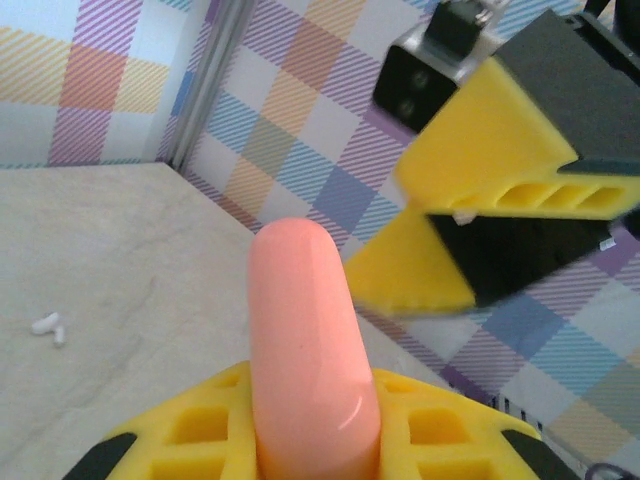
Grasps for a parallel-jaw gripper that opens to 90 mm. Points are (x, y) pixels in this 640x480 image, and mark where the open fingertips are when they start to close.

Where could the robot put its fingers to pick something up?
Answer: [[42, 313], [50, 339]]

